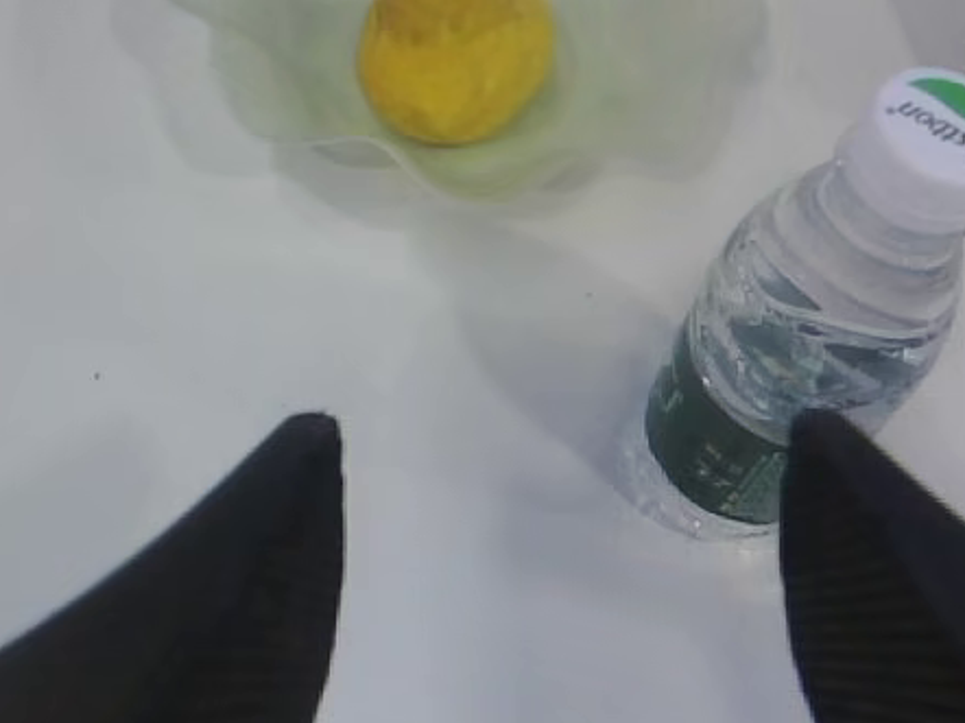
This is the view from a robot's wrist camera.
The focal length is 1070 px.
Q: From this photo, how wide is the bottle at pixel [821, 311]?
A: 55 millimeters
